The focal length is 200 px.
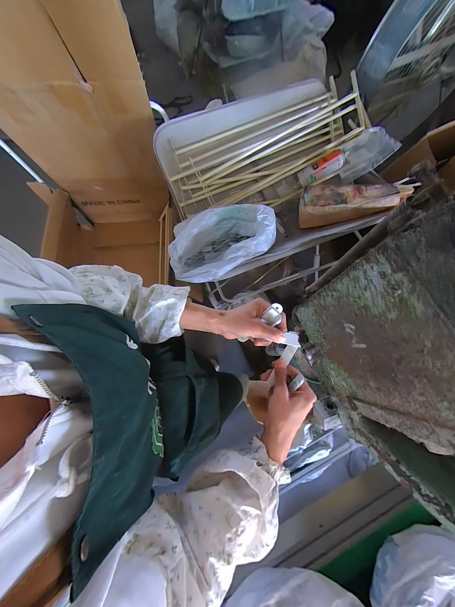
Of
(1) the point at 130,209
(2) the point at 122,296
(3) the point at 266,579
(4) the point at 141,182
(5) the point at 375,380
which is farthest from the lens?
(1) the point at 130,209

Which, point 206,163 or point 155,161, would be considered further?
point 155,161

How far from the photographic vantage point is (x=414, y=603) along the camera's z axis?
0.327 metres

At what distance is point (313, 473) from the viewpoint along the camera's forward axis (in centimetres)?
109.0

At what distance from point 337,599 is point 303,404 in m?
0.347

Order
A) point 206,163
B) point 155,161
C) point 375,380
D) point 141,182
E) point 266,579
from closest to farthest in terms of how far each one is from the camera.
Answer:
point 375,380 < point 266,579 < point 206,163 < point 155,161 < point 141,182

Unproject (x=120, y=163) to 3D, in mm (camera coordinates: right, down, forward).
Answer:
(-538, -701, 1018)

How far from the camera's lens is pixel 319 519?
560 mm

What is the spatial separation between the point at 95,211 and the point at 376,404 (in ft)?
5.652

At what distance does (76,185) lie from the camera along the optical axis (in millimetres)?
1141

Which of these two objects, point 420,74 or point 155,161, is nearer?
point 155,161

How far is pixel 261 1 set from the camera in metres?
1.653

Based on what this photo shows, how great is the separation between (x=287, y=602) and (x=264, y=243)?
0.727 m

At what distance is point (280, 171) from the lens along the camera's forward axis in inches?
31.38

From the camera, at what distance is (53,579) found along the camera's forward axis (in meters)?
0.127

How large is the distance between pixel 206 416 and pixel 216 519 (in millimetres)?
249

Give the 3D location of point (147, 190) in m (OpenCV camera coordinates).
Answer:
(-0.465, -0.659, 1.180)

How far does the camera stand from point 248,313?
336 millimetres

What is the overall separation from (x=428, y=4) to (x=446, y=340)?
1.680 metres

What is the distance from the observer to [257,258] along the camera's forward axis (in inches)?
23.16

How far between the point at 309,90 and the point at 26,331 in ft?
3.846

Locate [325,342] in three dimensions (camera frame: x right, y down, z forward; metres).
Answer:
(0.078, 0.031, 0.161)

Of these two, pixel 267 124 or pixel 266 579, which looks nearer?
pixel 266 579
